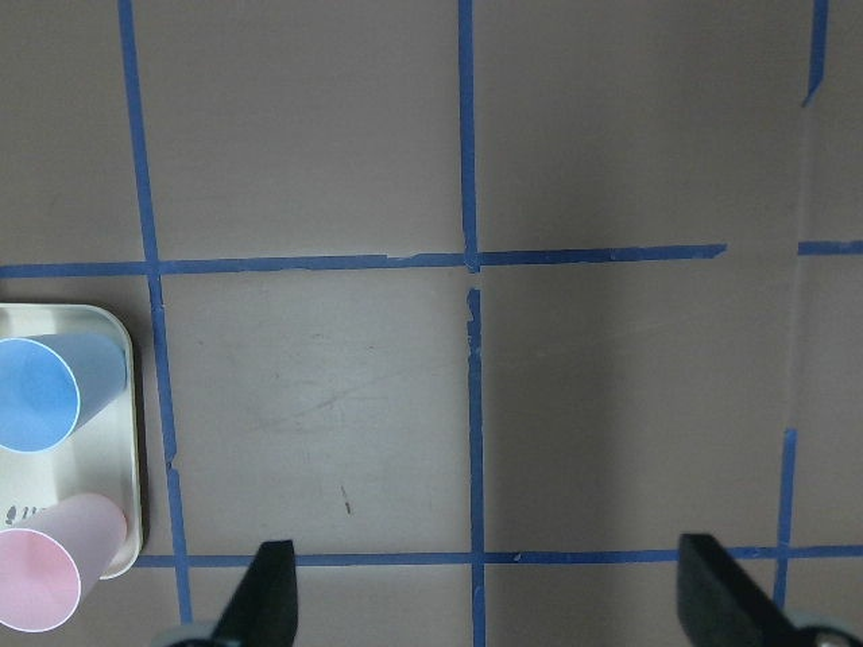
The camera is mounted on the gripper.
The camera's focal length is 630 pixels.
sideways offset of the blue cup from fingertips (mm; count right as positive) = -305
remaining end effector advance to the blue cup (mm) = 291
